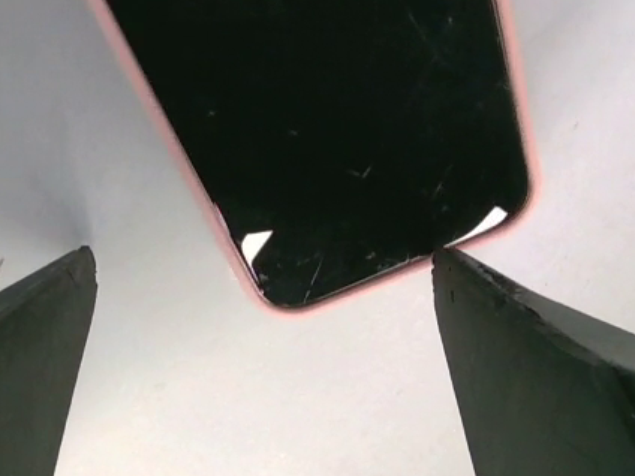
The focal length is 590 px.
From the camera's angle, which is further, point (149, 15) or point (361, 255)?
point (361, 255)

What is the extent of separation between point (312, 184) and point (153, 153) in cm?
4.0

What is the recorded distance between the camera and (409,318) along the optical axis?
18.6cm

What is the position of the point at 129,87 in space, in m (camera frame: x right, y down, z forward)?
(-0.044, -0.035, 0.131)

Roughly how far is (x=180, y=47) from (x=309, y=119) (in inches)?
1.36

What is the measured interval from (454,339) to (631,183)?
0.261 feet

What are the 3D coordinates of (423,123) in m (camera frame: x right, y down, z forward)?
(0.026, -0.028, 0.145)

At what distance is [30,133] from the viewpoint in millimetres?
133

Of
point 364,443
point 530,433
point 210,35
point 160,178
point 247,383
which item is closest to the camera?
point 530,433

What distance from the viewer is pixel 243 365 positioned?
0.603 feet

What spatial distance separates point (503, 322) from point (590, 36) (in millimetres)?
84

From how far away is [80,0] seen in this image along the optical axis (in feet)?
0.39

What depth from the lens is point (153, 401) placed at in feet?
0.61

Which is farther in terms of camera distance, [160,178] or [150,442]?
[150,442]

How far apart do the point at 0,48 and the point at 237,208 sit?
66mm

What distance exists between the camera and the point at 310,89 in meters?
0.14

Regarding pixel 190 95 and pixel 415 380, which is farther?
pixel 415 380

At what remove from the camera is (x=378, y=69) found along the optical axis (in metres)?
0.14

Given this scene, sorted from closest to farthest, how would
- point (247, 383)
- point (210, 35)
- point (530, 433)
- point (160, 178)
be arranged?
point (530, 433) < point (210, 35) < point (160, 178) < point (247, 383)

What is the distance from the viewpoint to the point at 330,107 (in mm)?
138

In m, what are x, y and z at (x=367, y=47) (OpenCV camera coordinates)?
(0.011, -0.044, 0.133)

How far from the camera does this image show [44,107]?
0.425 ft

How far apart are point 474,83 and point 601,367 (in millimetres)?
82
